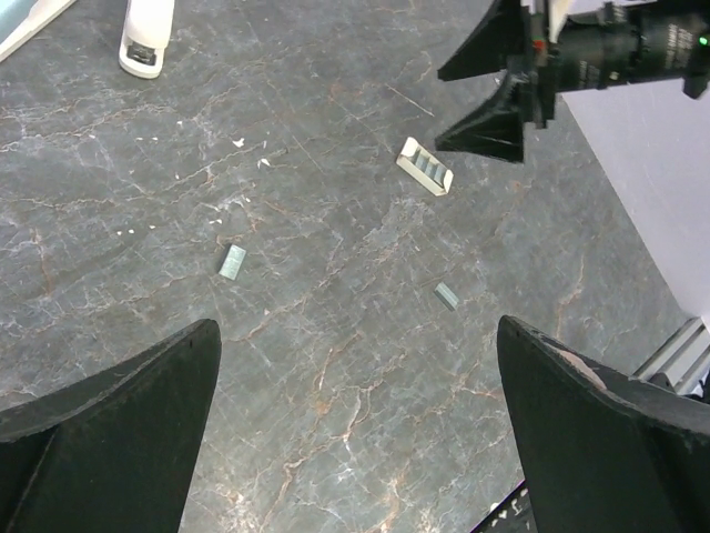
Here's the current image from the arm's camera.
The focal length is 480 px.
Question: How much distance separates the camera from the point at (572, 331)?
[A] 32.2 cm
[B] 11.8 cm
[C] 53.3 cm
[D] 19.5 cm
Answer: C

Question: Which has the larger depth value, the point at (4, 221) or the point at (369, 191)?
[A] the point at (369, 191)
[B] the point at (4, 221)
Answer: A

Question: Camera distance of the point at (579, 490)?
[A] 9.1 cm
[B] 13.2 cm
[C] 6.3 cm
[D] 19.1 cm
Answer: A

